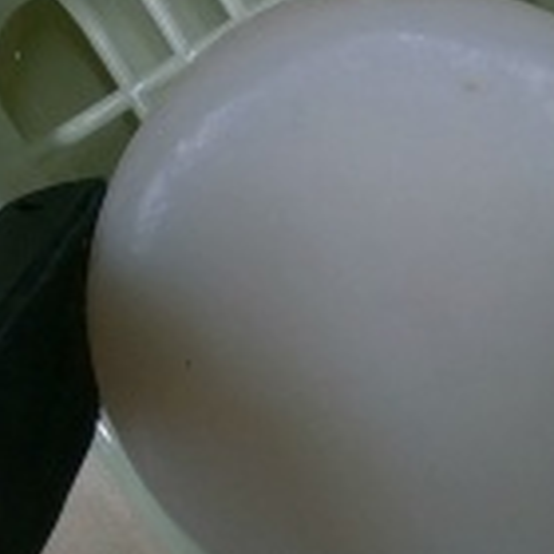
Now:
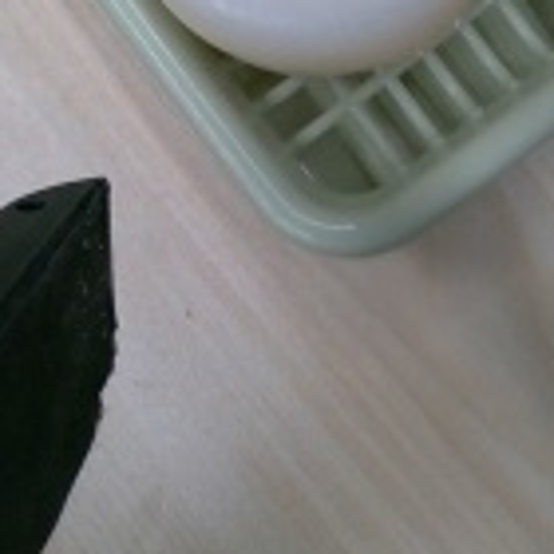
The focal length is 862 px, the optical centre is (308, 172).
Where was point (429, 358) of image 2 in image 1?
out of view
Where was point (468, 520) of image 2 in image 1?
out of view
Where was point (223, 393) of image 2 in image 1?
out of view
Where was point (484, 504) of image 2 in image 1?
out of view
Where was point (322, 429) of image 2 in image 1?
out of view
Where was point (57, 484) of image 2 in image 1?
on the gripper
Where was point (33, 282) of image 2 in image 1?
on the gripper
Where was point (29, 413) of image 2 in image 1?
on the gripper
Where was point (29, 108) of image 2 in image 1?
out of view
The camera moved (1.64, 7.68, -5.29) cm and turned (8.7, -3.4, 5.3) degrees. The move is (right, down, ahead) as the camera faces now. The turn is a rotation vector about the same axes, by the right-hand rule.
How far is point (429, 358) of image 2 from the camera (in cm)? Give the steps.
Match in image 1: out of view, so can't triangulate
Estimated depth ≈ 18.3 cm
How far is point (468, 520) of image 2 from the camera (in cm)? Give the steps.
Match in image 1: out of view, so can't triangulate
Estimated depth ≈ 18.3 cm
